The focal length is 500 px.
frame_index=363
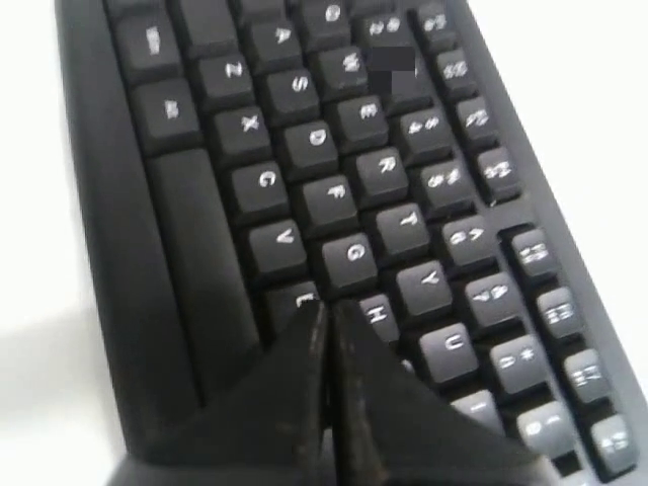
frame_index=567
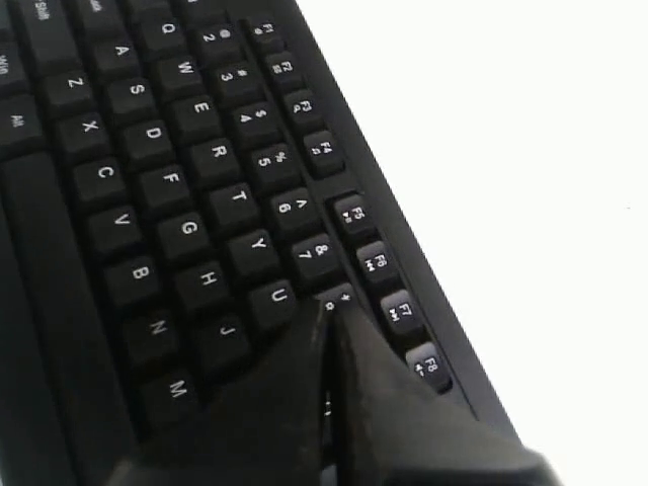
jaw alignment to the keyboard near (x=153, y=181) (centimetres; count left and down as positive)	[+5.8, -2.7]
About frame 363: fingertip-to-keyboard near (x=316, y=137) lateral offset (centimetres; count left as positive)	+0.3
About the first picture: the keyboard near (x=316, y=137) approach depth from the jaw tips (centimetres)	5.4
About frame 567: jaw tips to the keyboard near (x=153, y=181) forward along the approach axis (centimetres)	6.4
